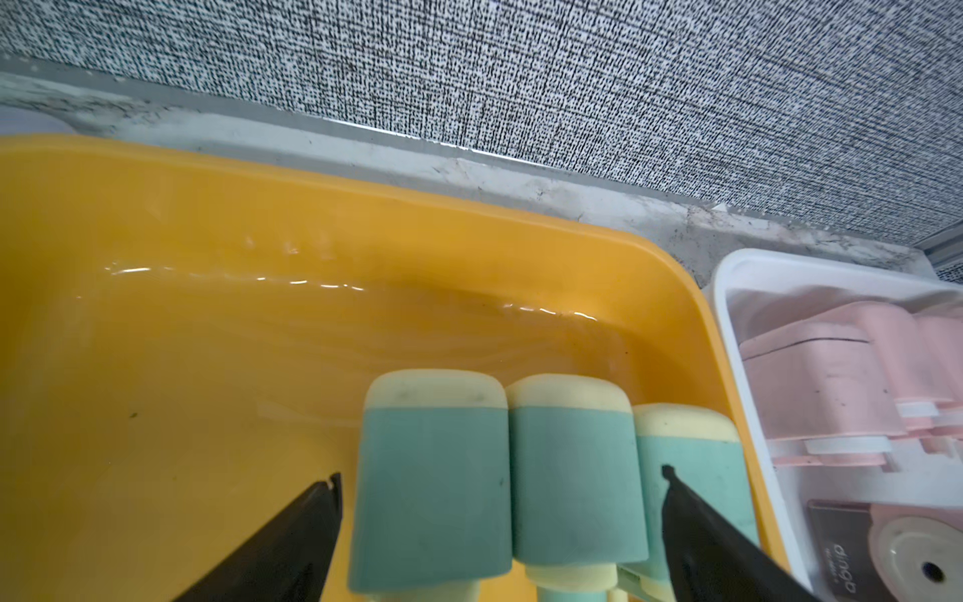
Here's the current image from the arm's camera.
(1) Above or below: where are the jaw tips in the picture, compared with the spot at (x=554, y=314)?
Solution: Below
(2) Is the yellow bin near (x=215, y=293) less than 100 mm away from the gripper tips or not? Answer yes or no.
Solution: No
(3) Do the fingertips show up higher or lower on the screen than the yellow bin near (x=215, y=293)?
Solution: Lower
